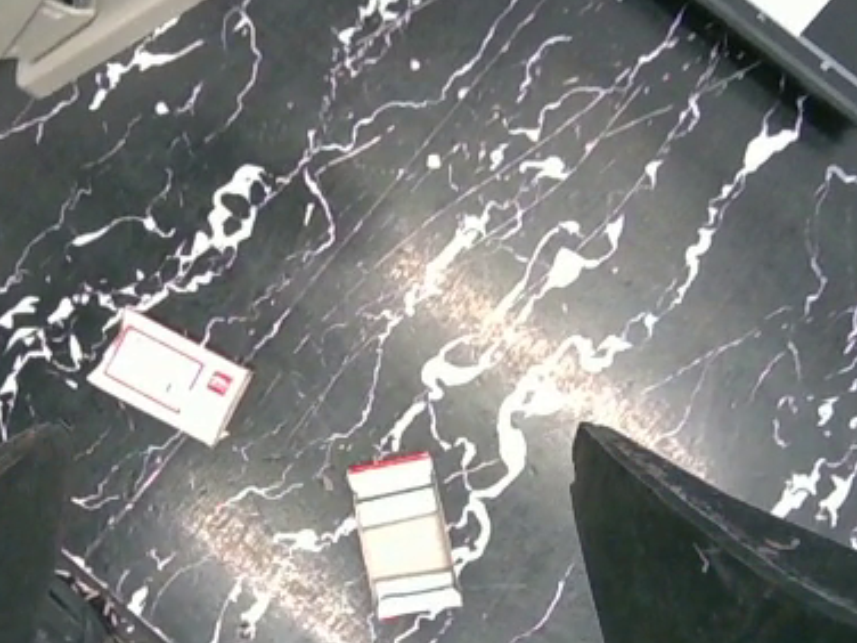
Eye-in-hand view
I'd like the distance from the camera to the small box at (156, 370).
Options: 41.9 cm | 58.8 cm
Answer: 41.9 cm
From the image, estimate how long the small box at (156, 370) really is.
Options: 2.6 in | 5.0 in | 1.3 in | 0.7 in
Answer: 2.6 in
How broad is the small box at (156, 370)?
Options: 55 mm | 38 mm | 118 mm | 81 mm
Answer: 38 mm
